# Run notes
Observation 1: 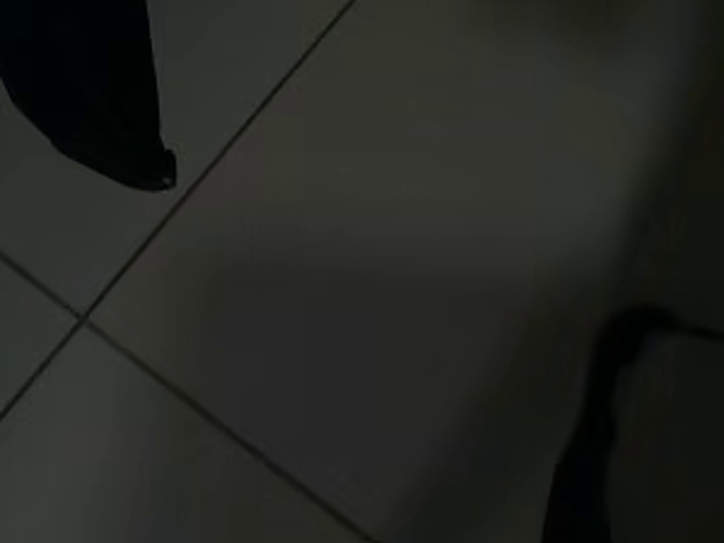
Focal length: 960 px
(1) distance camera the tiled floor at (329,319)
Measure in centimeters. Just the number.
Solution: 61.0
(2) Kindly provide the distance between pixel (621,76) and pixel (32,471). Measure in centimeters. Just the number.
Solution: 45.6
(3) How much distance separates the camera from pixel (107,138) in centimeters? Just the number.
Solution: 9.9
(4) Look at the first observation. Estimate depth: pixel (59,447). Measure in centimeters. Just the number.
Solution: 60.6
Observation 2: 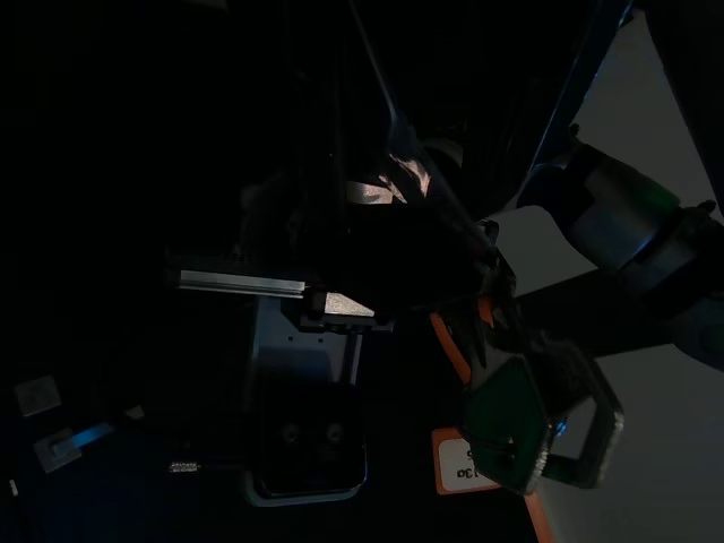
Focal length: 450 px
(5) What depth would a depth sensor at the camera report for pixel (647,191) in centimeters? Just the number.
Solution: 30.8
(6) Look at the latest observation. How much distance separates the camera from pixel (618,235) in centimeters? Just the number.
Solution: 31.6
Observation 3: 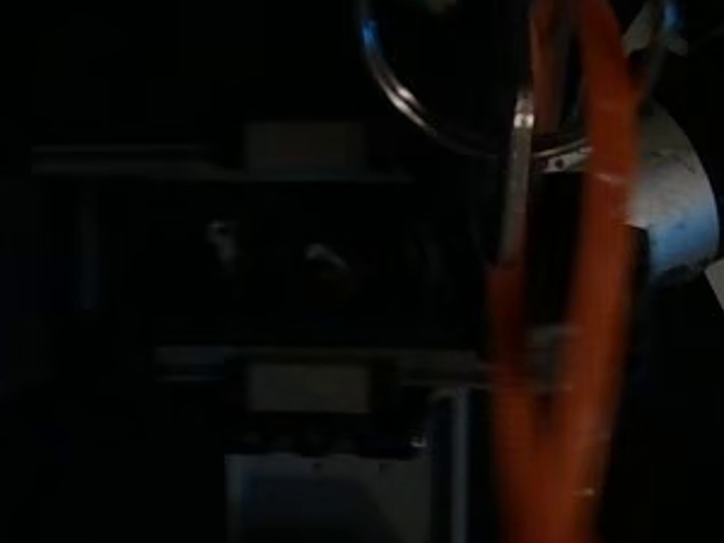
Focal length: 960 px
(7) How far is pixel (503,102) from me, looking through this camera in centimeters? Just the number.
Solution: 15.6
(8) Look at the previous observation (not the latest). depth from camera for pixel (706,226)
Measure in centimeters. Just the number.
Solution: 29.4
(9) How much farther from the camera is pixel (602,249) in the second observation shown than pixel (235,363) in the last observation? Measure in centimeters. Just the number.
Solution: 15.9
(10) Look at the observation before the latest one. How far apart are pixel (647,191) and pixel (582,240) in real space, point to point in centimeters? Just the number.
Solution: 5.3
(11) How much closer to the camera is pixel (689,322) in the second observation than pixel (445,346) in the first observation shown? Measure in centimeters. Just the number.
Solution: 28.6
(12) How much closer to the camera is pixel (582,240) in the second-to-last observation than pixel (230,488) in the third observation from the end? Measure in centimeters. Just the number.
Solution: 24.9
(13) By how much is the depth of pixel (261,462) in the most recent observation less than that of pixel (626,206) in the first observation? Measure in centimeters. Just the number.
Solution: 40.2
